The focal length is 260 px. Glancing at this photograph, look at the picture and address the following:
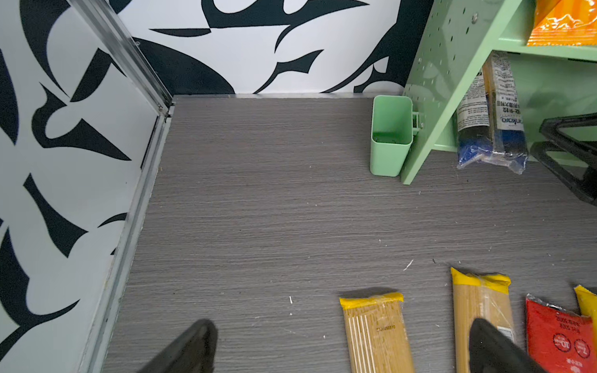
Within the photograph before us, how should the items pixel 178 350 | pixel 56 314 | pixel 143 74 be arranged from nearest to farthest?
pixel 178 350 → pixel 56 314 → pixel 143 74

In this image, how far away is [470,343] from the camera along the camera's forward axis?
0.083 metres

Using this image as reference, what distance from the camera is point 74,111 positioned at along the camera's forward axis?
450 millimetres

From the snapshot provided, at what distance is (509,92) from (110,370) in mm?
639

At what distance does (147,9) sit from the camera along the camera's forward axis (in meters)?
0.479

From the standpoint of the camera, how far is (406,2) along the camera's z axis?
16.72 inches

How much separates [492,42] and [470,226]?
0.299 m

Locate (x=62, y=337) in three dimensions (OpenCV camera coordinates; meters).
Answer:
(-0.323, 0.197, 0.425)

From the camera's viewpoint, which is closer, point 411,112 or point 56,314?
point 411,112

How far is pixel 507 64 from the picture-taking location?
34.3 centimetres

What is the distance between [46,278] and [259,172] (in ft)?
1.018

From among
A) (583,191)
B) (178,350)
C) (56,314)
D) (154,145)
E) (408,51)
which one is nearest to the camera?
(178,350)

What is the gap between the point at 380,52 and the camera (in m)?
0.504

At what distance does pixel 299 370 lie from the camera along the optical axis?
0.357 metres

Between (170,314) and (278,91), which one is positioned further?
(278,91)

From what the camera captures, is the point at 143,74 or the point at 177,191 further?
the point at 143,74

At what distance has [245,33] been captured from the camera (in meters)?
0.496

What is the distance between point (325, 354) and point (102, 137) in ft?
1.594

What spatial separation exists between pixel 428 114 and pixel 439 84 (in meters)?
0.039

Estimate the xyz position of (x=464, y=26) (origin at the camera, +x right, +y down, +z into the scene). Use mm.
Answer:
(172, -155, 248)

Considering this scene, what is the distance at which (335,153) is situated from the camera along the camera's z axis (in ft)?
1.628

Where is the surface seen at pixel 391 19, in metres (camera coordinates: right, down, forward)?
(0.169, -0.280, 0.450)

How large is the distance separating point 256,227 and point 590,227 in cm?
57.1
